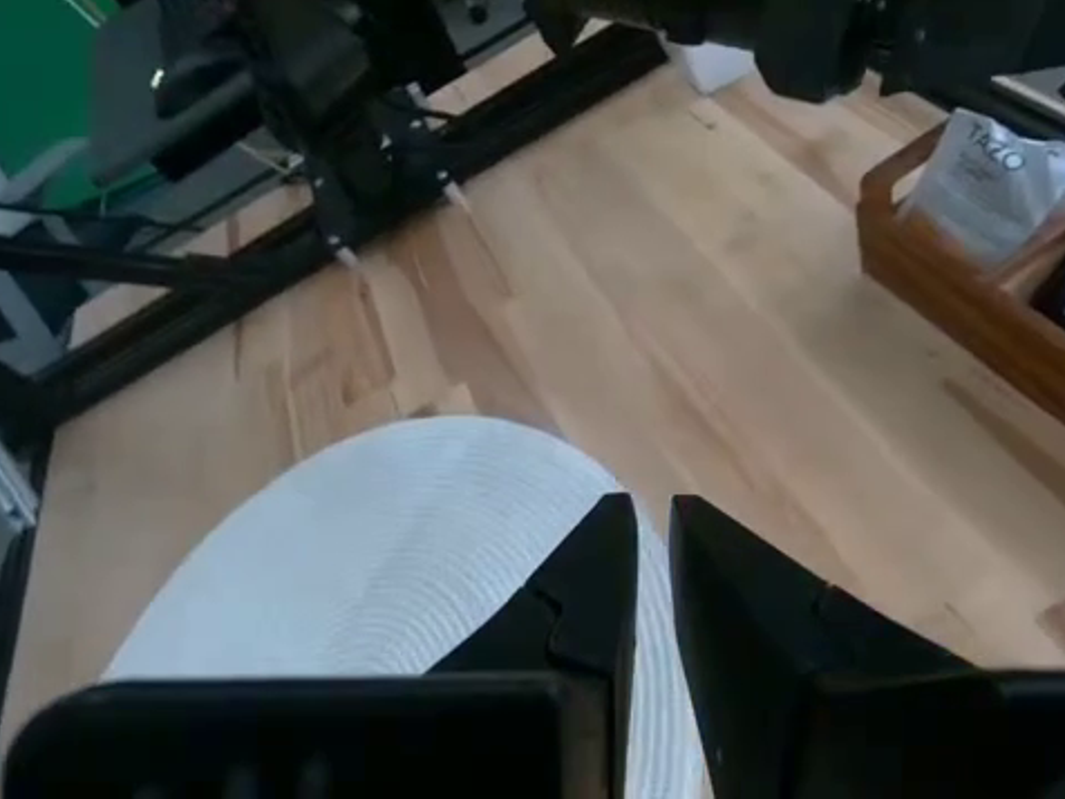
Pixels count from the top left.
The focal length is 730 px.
Query: What does the white sachet located at column 1005, row 182 measure across?
A. 30 millimeters B. 14 millimeters C. 138 millimeters D. 65 millimeters
Result: D
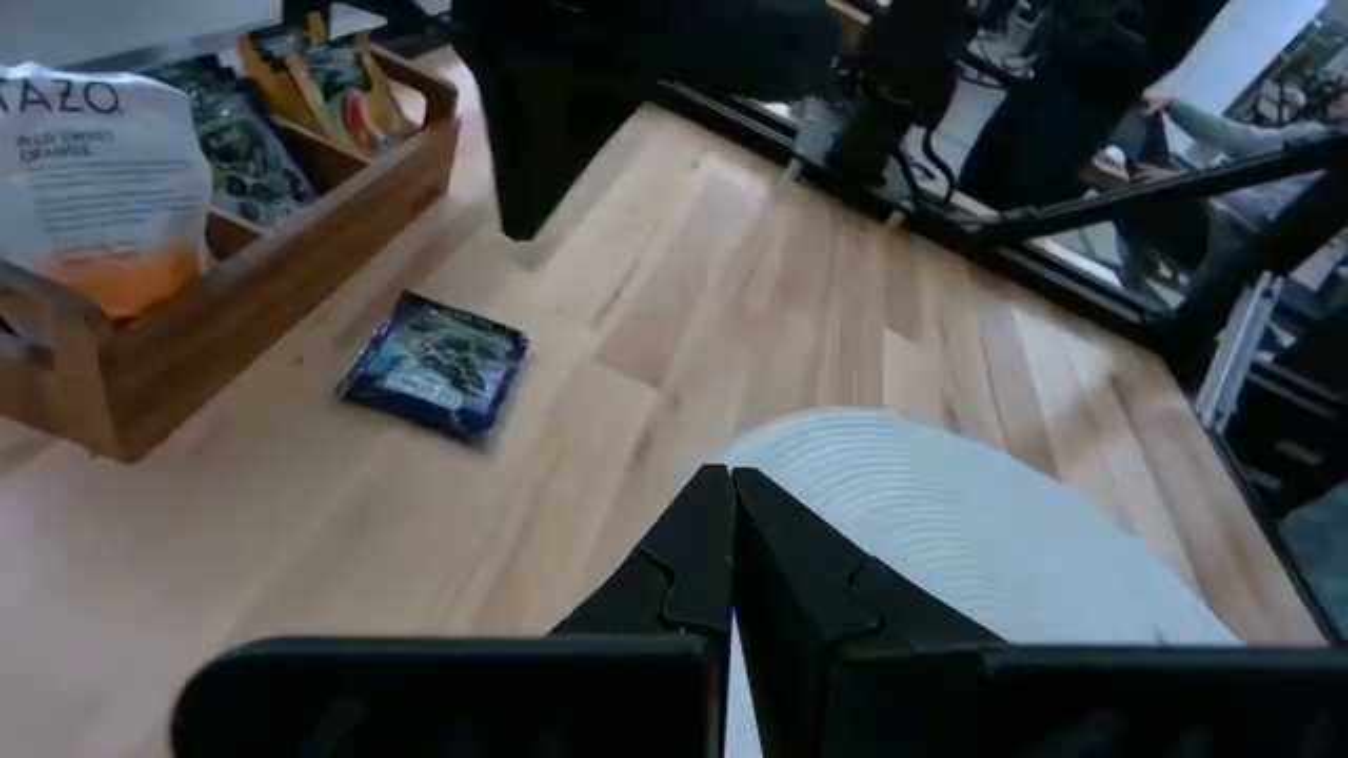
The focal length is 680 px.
Query: What does the dark sachet located at column 432, row 371 measure across?
A. 110 millimeters B. 64 millimeters
Result: B
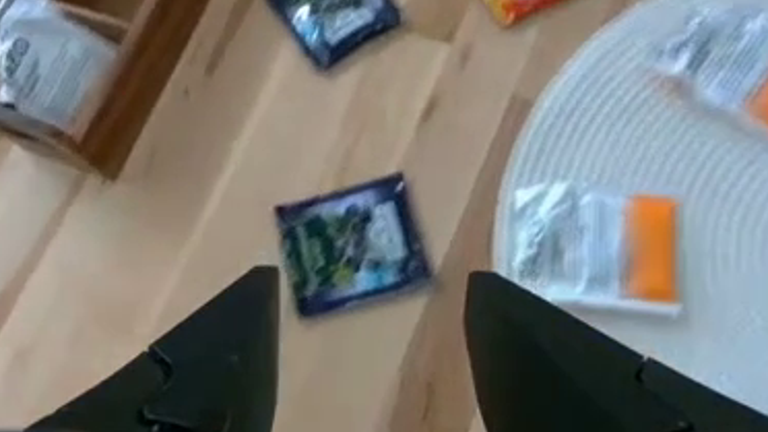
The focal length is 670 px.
Query: What does the white-and-orange tea sachet located at column 597, row 236 measure across?
A. 133 millimeters B. 76 millimeters
Result: B
